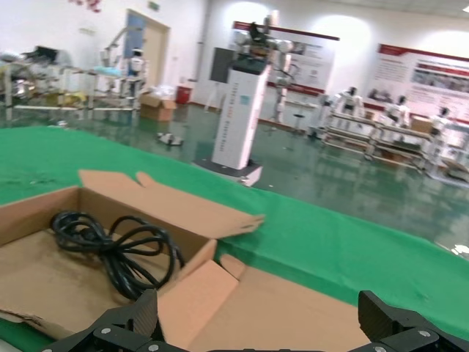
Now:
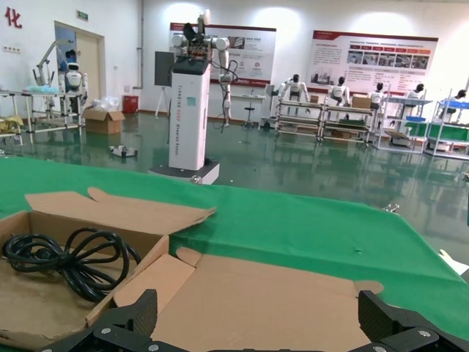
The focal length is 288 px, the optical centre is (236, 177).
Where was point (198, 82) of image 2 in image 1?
[255, 82]
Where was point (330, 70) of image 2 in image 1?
[391, 87]
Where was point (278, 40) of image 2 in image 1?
[339, 50]
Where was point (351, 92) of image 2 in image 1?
[410, 114]
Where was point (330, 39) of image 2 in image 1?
[396, 55]
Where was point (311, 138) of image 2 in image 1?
[359, 155]
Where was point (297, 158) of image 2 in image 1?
[340, 173]
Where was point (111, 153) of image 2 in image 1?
[158, 139]
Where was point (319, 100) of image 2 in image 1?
[374, 117]
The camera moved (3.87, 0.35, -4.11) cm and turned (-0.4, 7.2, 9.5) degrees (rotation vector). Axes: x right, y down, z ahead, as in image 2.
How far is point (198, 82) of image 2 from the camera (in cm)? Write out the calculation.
Same point in image 1: (255, 82)
Lens distortion: small
With the camera's turn undone = (255, 82) rotated by (0.4, -7.2, -9.5) degrees = (203, 81)
Disparity in x = 203 − 198 = 5 px, too small to triangulate
Depth ≈ 241.8 cm
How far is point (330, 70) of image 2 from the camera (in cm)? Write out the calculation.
Same point in image 1: (391, 87)
Lens distortion: small
With the camera's turn undone = (391, 87) rotated by (0.4, -7.2, -9.5) degrees = (332, 69)
Disparity in x = 332 − 330 = 2 px, too small to triangulate
Depth ≈ 621.9 cm
